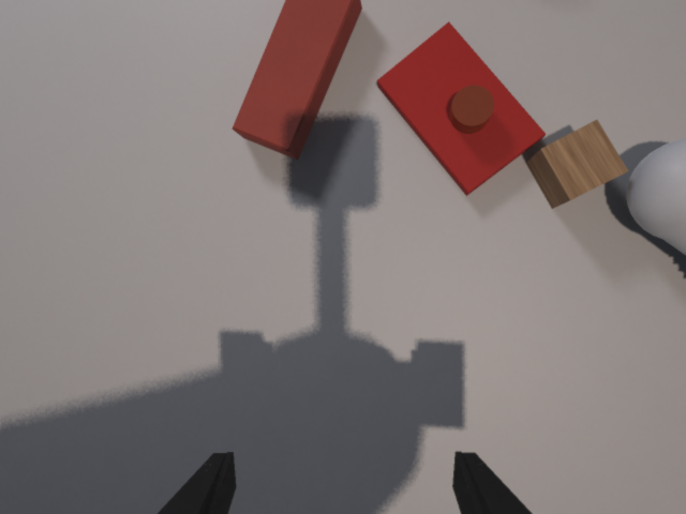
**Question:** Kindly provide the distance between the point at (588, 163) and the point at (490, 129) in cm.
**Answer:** 4.9

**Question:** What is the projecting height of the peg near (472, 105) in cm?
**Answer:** 1.2

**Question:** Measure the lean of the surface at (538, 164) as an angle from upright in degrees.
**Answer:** 0

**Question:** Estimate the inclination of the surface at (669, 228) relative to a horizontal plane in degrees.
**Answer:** 70

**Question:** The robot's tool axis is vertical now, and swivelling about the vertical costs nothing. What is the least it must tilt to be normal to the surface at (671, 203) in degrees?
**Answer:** 48

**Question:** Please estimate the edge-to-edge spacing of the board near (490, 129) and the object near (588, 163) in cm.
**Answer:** 0.5

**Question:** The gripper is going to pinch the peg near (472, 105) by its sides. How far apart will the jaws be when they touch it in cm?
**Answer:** 2.0

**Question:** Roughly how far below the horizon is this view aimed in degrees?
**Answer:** 80

